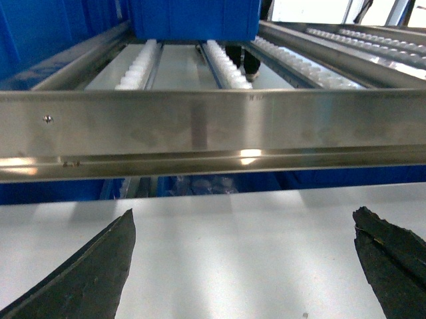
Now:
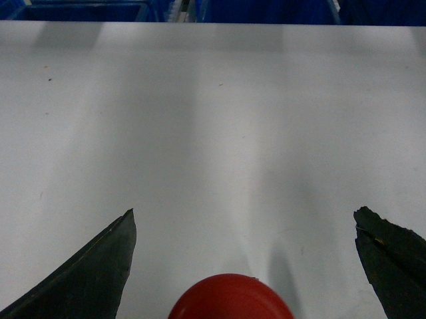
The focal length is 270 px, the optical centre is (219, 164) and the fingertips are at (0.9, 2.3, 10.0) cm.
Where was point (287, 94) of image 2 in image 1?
[239, 240]
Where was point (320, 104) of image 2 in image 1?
[258, 244]
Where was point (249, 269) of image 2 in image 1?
out of view
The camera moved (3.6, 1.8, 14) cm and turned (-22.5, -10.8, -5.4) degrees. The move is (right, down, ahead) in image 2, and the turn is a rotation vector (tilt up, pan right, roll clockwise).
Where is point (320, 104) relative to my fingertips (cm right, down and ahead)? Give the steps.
Match in image 1: (258, 244)
Lens distortion: small, but the shift is too small to rely on once the turn is undone
Estimated depth ~ 19.3 cm
Right of the camera = (x - centre x) * depth / focal length = (320 - 219) * 19.3 / 270 = 7.2 cm
Down from the camera = (y - centre y) * depth / focal length = (104 - 164) * 19.3 / 270 = -4.3 cm
Offset = (right, down, depth) - fingertips = (7.2, -4.3, 19.3) - (0.9, 2.3, 10.0) = (6.3, -6.6, 9.3) cm
Between the fingers? no
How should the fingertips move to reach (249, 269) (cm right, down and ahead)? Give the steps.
Match in image 1: out of view, so can't triangulate
Estimated depth ~ 14.1 cm
Right of the camera = (x - centre x) * depth / focal length = (249 - 219) * 14.1 / 270 = 1.6 cm
Down from the camera = (y - centre y) * depth / focal length = (269 - 164) * 14.1 / 270 = 5.5 cm
Offset = (right, down, depth) - fingertips = (1.6, 5.5, 14.1) - (0.9, 2.3, 10.0) = (0.7, 3.2, 4.1) cm
Between the fingers? no
